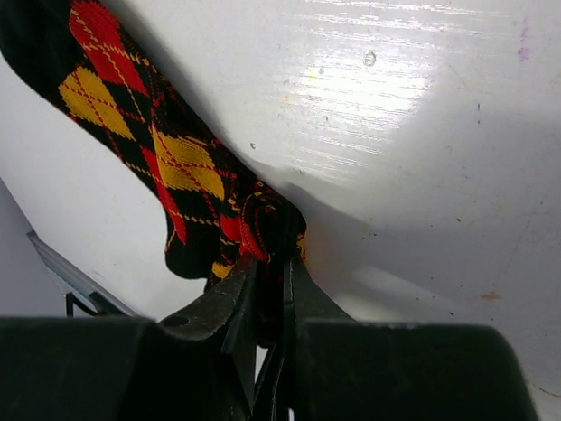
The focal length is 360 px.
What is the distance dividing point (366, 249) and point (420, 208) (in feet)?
0.10

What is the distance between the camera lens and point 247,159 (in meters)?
0.15

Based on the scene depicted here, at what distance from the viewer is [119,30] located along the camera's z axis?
0.15 m

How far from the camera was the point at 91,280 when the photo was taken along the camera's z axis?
1.641ft

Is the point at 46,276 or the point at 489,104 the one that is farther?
the point at 46,276

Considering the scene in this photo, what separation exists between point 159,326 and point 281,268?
9.8 cm

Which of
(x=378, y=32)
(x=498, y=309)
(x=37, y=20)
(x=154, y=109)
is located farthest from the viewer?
(x=37, y=20)

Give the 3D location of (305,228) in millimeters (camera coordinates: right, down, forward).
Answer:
(11, 8, 153)

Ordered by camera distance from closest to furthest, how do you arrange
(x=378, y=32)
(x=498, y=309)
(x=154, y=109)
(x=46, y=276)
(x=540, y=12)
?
(x=540, y=12) < (x=378, y=32) < (x=498, y=309) < (x=154, y=109) < (x=46, y=276)

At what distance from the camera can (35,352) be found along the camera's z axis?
0.03 meters

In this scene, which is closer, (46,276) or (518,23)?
(518,23)

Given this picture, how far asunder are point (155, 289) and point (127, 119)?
0.20m

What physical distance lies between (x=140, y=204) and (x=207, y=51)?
0.15m

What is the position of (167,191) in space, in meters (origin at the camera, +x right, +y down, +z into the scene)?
(-0.054, -0.009, 0.172)

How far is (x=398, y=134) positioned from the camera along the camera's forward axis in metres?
0.11

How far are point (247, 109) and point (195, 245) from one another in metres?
0.08

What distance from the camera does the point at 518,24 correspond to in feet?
0.25

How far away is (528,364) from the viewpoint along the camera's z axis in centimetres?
12.1

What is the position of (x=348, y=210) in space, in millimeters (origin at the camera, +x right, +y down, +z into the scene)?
(26, 0, 135)

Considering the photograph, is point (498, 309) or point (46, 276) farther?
point (46, 276)

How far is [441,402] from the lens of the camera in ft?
0.09

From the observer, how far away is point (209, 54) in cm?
13.6

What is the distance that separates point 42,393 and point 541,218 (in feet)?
0.37
